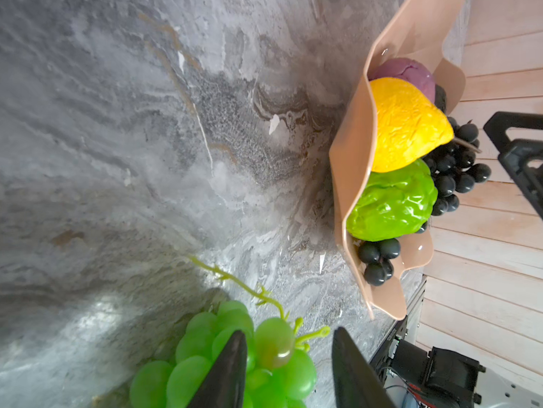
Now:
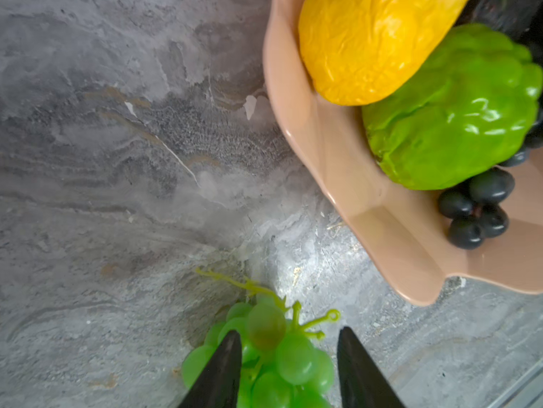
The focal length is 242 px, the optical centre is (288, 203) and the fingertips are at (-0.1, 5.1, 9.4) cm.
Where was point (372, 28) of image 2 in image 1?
[412, 136]
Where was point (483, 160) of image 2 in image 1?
[406, 230]
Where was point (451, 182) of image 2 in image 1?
[381, 238]
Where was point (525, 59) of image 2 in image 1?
[434, 184]
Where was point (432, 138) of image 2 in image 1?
[391, 208]
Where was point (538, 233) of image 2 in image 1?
[396, 283]
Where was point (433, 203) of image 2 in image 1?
[355, 249]
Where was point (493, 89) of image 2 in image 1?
[425, 193]
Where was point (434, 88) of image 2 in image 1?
[401, 178]
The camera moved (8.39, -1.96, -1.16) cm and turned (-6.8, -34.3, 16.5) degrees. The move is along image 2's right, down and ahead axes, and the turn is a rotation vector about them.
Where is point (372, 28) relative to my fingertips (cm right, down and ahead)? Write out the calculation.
Same point in image 1: (412, 136)
Lens distortion: small
Without the rotation = (412, 136) rotated by (6.8, 34.3, -16.5) degrees = (687, -65)
Disparity in x = 687 - 372 = 315 px
Pixels from centre = 687 - 288 = 399 px
Depth = (focal length * move right - pixels from centre * move ahead) / disparity = (242 * 8.39 - 399 * (-1.16)) / 315 = (2030.38 - (-462.84)) / 315 = 2493.22 / 315 = 7.9 cm
Right of the camera ≈ 2.8 cm
Down from the camera ≈ -5.4 cm
Offset = (right, down, depth) - fingertips = (2.8, -5.4, 7.9) - (-0.1, 5.1, 9.4) = (2.9, -10.5, -1.5) cm
If I closed now, would that point be between the fingertips? no
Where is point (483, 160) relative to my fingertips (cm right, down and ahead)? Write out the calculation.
Same point in image 1: (406, 230)
Lens distortion: small
Without the rotation = (406, 230) rotated by (6.8, 34.3, -16.5) degrees = (712, 114)
Disparity in x = 712 - 483 = 229 px
Pixels from centre = 712 - 288 = 424 px
Depth = (focal length * move right - pixels from centre * move ahead) / disparity = (242 * 8.39 - 424 * (-1.16)) / 229 = (2030.38 - (-491.84)) / 229 = 2522.22 / 229 = 11.0 cm
Right of the camera = (x - centre x) * depth / focal length = (483 - 288) * 11.0 / 242 = 8.9 cm
Down from the camera = (y - centre y) * depth / focal length = (160 - 203) * 11.0 / 242 = -2.0 cm
Offset = (right, down, depth) - fingertips = (8.9, -2.0, 11.0) - (-0.1, 5.1, 9.4) = (9.0, -7.1, 1.6) cm
If I closed now, would that point be between the fingertips? no
